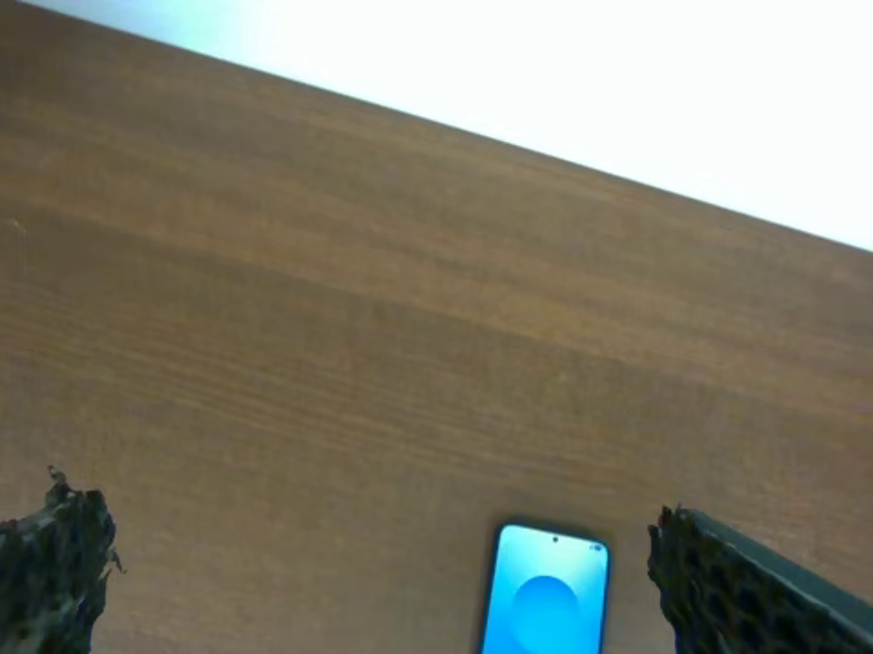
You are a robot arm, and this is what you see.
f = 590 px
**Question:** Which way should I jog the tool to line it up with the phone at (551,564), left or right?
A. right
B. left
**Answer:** A

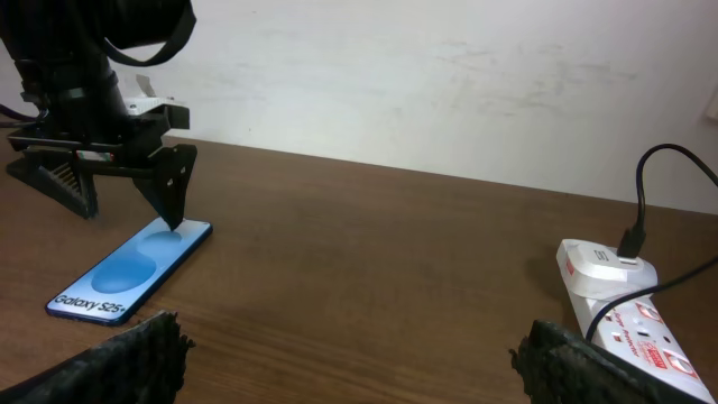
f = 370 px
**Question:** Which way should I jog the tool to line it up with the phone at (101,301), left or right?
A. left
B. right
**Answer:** A

